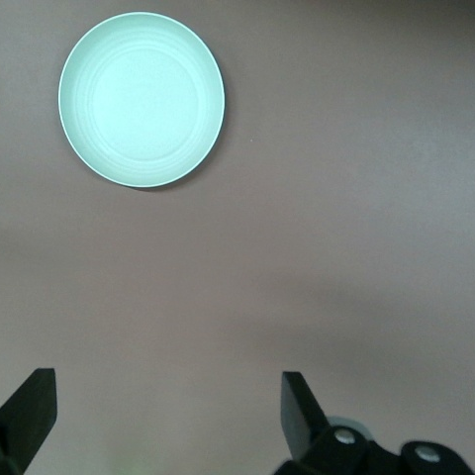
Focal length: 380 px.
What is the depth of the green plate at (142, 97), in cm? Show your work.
Actual span ≈ 23.0 cm
Opposite edges: (57, 99), (225, 99)
Span in the image = 225 − 57 = 168 px
Distance from the camera = focal length × actual span ÷ span in the image = 380 × 23.0 ÷ 168 = 52.0 cm
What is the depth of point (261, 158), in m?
0.544
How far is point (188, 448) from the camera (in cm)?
63.4
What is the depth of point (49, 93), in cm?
54.5
